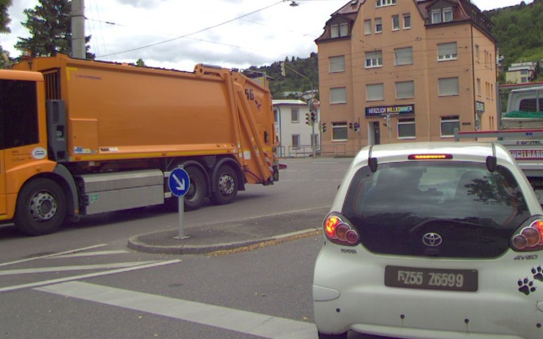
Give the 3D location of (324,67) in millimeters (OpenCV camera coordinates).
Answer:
(5501, -10257, 59350)

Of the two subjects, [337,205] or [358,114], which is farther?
[358,114]

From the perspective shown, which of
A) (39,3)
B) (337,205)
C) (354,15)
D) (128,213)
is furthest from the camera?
(354,15)

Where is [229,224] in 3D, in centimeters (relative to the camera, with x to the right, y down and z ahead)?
(-68, 85, 918)

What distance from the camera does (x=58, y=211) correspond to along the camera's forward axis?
10.3m

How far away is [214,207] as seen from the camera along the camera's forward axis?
12.7 metres

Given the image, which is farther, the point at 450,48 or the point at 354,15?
the point at 354,15

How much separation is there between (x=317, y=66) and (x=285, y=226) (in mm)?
52248

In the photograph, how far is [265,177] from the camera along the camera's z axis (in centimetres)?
1634

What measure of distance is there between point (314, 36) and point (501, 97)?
50.0 m

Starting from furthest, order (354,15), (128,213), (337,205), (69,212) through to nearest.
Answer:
(354,15), (128,213), (69,212), (337,205)

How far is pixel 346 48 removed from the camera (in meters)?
58.0

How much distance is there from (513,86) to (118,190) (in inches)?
313

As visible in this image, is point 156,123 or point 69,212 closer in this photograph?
point 69,212

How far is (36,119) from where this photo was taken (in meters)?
10.2

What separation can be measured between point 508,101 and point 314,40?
50091 mm

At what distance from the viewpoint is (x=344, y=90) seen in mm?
58367

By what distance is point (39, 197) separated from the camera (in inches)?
396

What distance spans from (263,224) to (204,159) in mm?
4807

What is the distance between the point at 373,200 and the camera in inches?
154

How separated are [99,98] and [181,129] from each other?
2.44 m

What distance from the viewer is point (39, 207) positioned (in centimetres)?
1009

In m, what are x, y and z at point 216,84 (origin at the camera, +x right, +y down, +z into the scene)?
(-1.39, -2.08, 14.23)
